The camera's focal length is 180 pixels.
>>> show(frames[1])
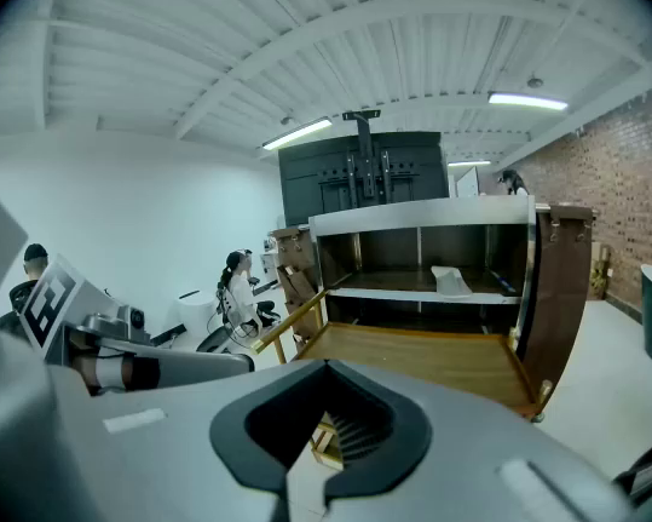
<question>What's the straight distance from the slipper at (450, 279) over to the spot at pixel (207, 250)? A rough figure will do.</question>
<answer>roughly 3.0 m</answer>
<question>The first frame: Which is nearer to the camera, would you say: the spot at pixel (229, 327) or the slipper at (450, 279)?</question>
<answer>the slipper at (450, 279)</answer>
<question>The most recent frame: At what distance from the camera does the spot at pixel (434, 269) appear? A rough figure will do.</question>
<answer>roughly 0.7 m</answer>
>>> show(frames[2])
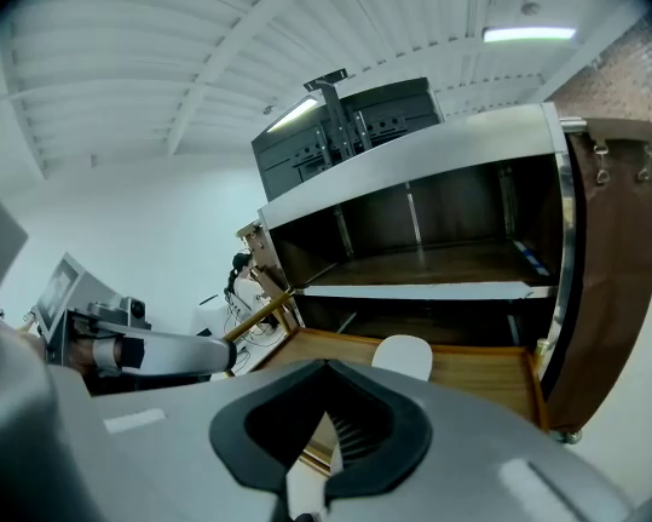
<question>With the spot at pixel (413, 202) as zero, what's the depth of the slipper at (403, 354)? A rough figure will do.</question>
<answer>roughly -0.4 m</answer>
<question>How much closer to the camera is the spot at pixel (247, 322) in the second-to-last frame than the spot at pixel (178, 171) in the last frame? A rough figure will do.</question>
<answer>0.4 m</answer>
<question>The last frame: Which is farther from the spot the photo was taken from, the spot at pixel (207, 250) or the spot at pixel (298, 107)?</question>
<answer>the spot at pixel (207, 250)</answer>
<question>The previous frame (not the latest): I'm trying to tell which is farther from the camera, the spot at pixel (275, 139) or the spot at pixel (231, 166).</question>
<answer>the spot at pixel (231, 166)</answer>
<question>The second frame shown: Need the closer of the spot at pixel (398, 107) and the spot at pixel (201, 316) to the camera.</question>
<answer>the spot at pixel (398, 107)</answer>
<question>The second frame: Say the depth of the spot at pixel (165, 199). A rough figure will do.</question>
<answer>roughly 2.1 m</answer>
